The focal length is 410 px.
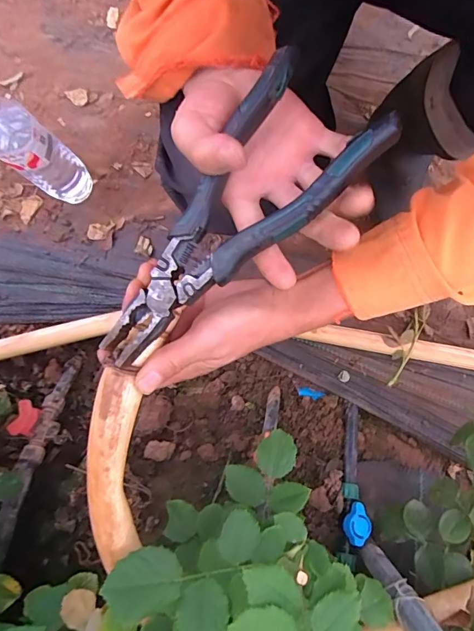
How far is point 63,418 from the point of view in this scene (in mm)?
579

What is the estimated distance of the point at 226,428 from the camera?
0.569 metres

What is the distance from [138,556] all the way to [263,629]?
0.325 feet

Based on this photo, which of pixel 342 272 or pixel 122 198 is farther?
pixel 122 198

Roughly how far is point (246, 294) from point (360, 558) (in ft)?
1.212

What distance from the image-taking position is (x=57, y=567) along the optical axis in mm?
468

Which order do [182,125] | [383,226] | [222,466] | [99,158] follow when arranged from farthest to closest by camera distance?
[99,158] → [222,466] → [383,226] → [182,125]

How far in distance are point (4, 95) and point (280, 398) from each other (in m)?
0.689

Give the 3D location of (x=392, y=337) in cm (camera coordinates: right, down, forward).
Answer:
(22.8, 3.2, 59.6)

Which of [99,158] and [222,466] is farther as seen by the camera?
[99,158]

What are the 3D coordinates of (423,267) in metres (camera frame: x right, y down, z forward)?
(0.121, -0.031, 0.264)

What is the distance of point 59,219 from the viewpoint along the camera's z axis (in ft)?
2.246

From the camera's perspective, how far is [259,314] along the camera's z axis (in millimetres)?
288

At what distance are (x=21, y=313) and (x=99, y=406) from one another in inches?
16.82

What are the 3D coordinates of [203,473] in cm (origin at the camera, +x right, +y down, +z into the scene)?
(-4.5, 21.0, 54.8)

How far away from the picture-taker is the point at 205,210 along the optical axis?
0.857ft

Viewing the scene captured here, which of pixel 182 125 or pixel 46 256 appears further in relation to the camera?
pixel 46 256

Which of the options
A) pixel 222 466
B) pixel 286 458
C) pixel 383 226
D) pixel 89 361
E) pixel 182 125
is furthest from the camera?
pixel 89 361

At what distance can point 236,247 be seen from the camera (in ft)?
0.816

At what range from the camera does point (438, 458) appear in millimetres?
597

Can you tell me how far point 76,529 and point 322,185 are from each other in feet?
1.529

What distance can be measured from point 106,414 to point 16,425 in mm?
294

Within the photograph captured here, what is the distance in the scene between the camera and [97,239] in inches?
26.25
